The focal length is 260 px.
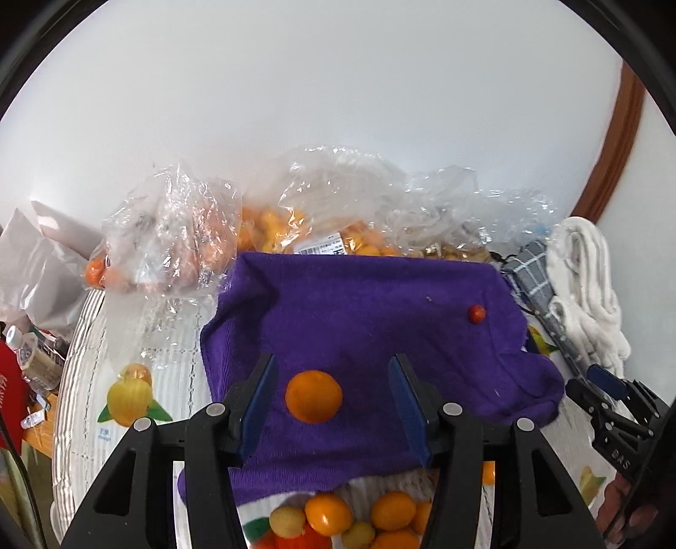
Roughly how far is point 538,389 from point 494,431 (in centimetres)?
23.8

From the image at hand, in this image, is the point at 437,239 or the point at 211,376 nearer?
the point at 211,376

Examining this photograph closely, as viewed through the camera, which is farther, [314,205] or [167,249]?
[314,205]

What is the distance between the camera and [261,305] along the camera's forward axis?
246mm

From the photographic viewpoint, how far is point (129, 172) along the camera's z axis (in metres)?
0.256

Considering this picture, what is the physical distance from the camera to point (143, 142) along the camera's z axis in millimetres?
233

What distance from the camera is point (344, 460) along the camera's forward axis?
0.541 feet

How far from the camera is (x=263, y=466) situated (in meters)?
0.140

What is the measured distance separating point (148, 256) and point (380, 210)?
270 mm

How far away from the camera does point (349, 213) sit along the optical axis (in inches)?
11.52

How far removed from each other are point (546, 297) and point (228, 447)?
1.404ft

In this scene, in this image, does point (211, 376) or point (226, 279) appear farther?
point (226, 279)

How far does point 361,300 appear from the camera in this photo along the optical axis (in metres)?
0.281

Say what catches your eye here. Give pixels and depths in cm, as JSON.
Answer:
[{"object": "purple towel", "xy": [363, 320], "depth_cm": 26.5}, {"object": "small red fruit", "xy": [477, 313], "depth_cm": 27.4}, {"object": "orange mandarin", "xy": [314, 396], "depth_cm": 17.3}]

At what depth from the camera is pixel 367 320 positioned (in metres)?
0.265

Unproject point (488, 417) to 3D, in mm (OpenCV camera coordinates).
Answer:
(154, 125, 204)

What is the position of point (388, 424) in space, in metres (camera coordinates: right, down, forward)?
(0.046, 0.112, 0.196)

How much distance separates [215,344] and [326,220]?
17.8cm
